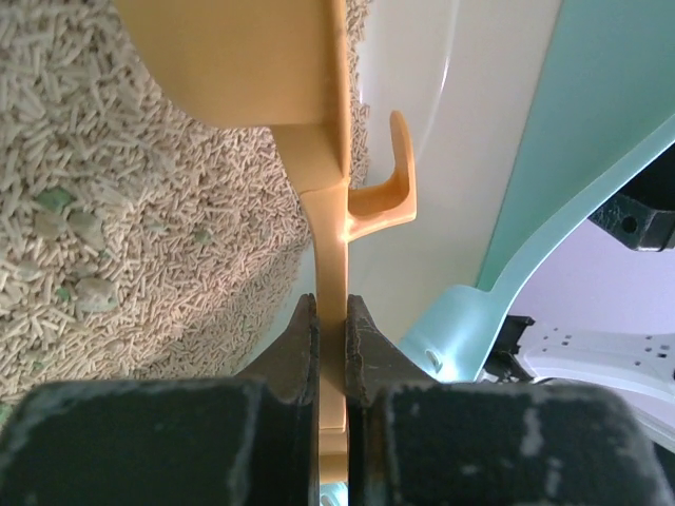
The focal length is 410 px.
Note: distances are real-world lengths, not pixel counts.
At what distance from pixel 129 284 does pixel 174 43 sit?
0.10 meters

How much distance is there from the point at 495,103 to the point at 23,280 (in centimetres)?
19.8

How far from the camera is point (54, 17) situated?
9.4cm

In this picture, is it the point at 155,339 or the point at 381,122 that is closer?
the point at 155,339

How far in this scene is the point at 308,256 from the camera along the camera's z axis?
261 millimetres

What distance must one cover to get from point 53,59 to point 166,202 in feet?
0.18

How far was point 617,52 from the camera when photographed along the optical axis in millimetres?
138

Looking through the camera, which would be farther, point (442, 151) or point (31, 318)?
point (442, 151)

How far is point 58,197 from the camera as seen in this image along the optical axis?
0.374ft

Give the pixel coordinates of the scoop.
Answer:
(253, 63)

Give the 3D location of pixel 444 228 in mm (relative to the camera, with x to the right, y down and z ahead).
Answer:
(64, -16, 251)

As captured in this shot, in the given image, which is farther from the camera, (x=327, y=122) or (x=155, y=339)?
(x=155, y=339)

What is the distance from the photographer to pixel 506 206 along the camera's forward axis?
212 mm

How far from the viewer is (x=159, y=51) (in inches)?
2.54

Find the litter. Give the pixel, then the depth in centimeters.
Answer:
(127, 211), 13.4 centimeters

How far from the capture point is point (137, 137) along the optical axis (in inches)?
4.90

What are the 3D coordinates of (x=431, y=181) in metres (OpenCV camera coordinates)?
(0.055, -0.043, 0.246)

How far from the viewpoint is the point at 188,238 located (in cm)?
16.2

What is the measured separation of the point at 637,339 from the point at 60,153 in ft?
1.76
